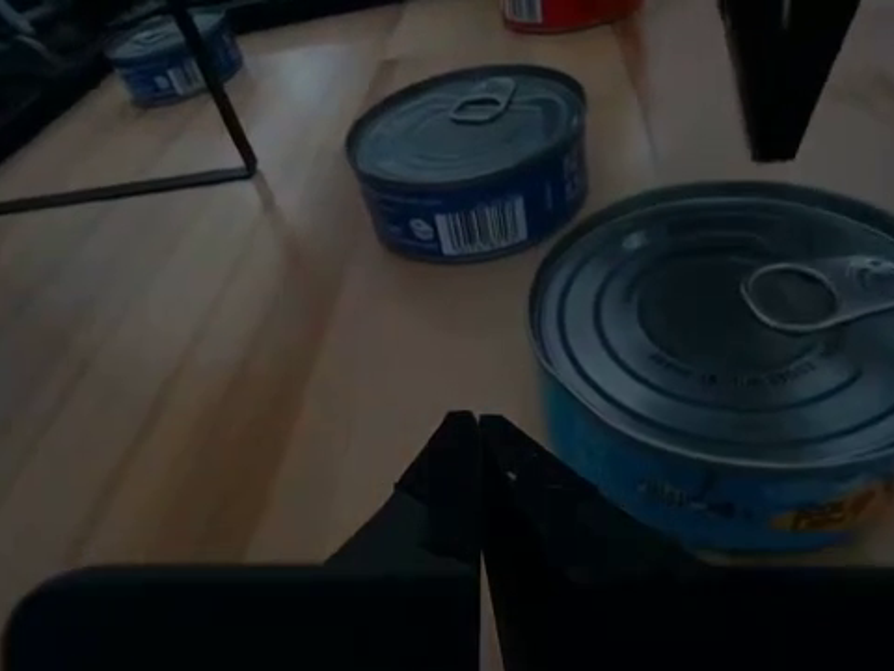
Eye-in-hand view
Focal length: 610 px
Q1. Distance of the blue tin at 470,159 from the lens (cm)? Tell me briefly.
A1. From the viewpoint of this photo, the blue tin at 470,159 is 19.2 centimetres away.

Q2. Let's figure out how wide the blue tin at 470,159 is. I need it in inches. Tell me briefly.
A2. From the image, the width of the blue tin at 470,159 is estimated at 3.0 inches.

